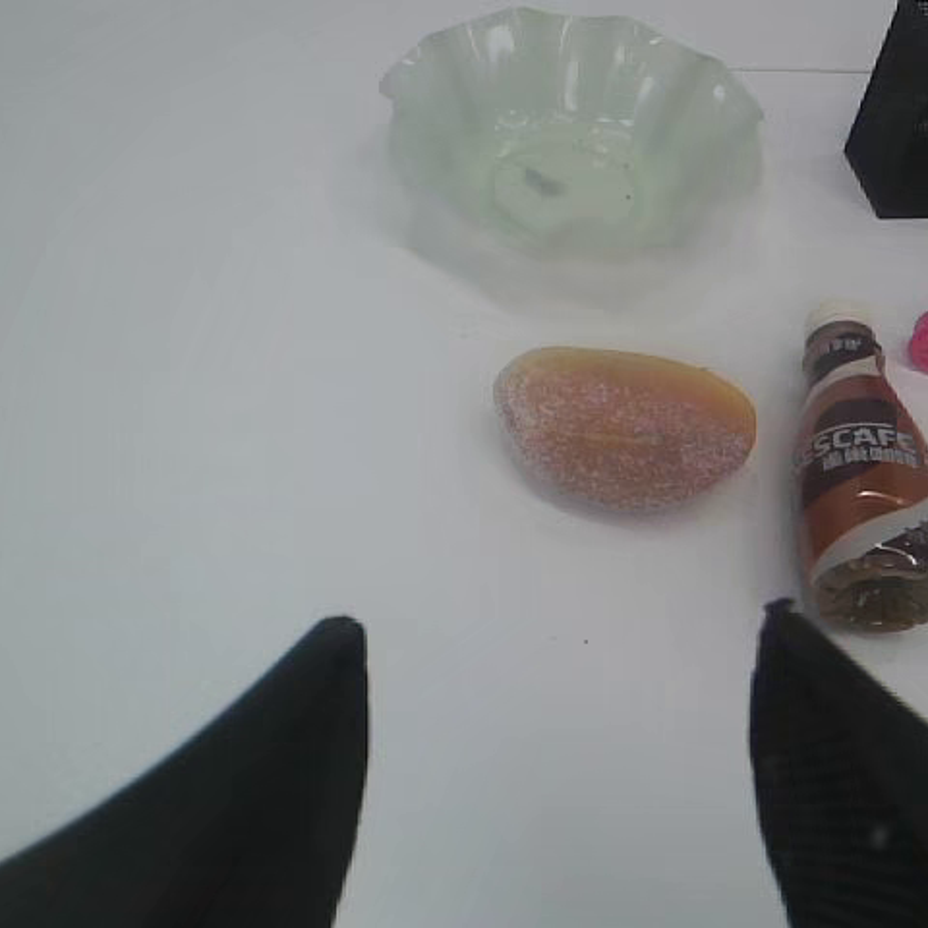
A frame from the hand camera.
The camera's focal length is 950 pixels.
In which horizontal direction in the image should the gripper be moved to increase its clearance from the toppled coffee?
Left
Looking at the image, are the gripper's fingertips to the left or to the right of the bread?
Left
